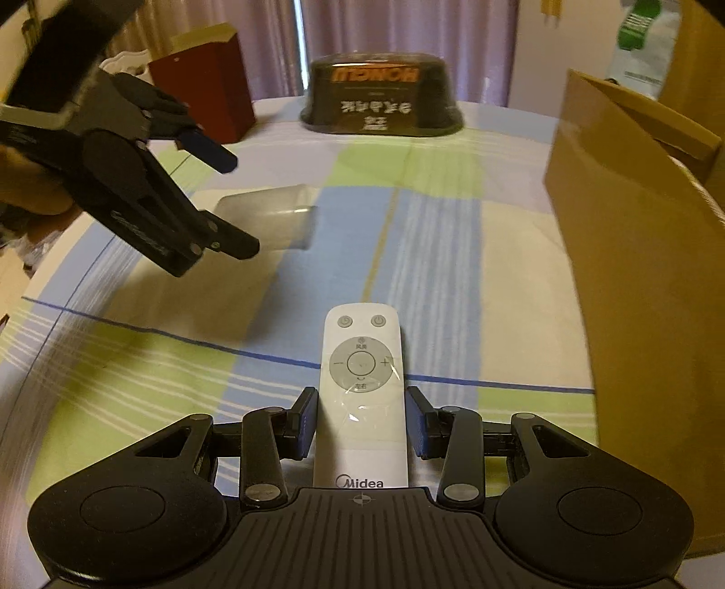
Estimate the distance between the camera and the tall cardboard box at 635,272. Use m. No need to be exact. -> 0.13 metres
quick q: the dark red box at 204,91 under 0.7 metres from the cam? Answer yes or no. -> yes
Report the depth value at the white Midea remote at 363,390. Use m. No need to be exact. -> 0.14 metres
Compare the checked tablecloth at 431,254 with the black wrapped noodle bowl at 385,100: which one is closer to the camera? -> the checked tablecloth
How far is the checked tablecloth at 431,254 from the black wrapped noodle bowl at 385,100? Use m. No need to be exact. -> 0.22 metres
